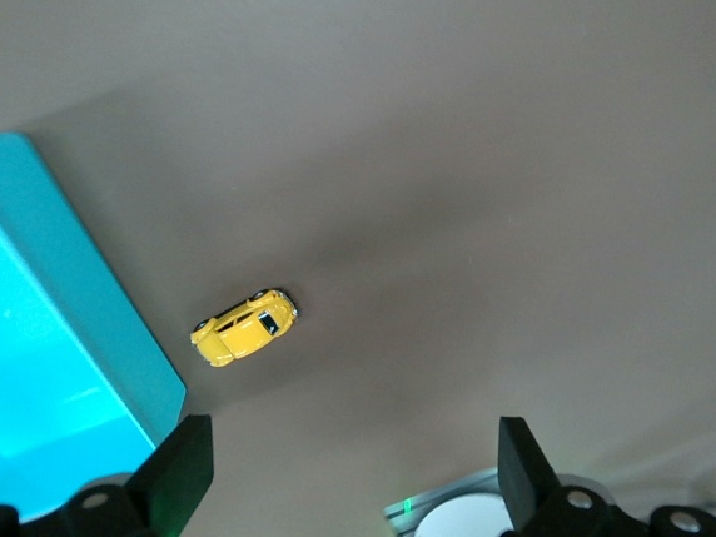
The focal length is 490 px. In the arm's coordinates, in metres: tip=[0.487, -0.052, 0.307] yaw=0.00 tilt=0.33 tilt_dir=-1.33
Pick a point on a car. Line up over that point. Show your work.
Car: pixel (243, 327)
Going straight down, the gripper lands at: (348, 179)
Offset right in the image ≈ -0.102 m
Offset up in the image ≈ -0.121 m
Image right, in the arm's axes = (cos(yaw), sin(yaw)) = (cos(0.00), sin(0.00)) = (1.000, 0.000)
Image up, in the arm's axes = (-sin(yaw), cos(yaw)) = (0.000, 1.000)
Move = offset right × image right + offset up × image up = -0.102 × (1.000, 0.000) + (-0.121) × (0.000, 1.000) = (-0.102, -0.121) m
Target = tip + move = (0.487, -0.052) + (-0.102, -0.121) = (0.385, -0.173) m
Distance to move = √((-0.102)² + (-0.121)²) = 0.158 m
Already lined up (within 0.02 m)? 0.158 ≥ 0.02, so no
